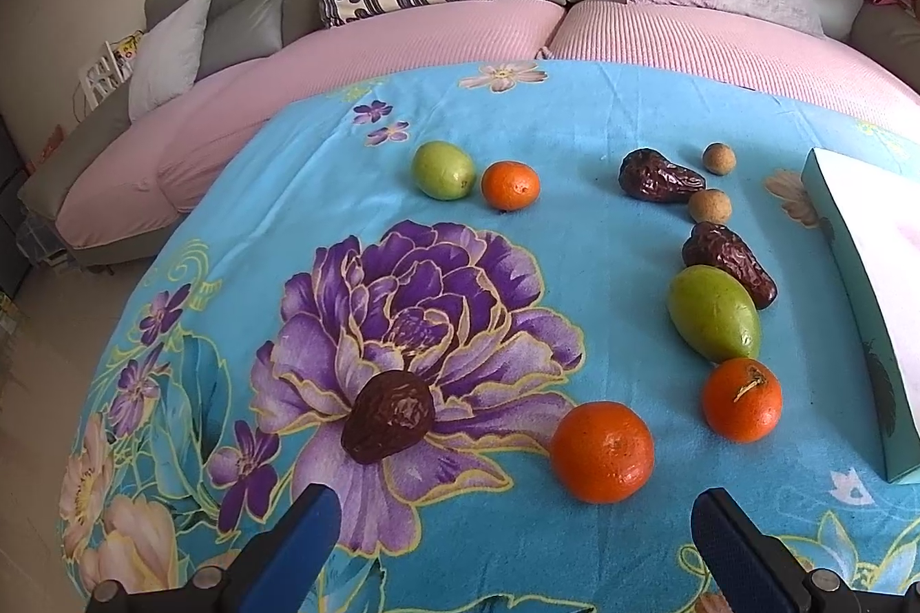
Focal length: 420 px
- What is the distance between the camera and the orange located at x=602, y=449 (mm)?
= 141
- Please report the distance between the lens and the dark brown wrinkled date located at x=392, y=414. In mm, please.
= 159
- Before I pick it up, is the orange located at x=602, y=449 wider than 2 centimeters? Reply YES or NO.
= YES
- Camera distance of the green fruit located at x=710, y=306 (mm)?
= 166
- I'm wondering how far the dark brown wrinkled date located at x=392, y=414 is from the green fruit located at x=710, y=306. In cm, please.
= 13.8
